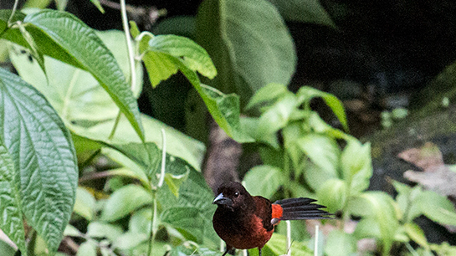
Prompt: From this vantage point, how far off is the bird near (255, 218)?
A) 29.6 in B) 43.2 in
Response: A)

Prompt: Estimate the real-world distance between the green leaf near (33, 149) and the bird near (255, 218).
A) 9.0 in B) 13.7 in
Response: A)

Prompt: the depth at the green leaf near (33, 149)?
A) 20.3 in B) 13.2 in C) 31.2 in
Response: C)

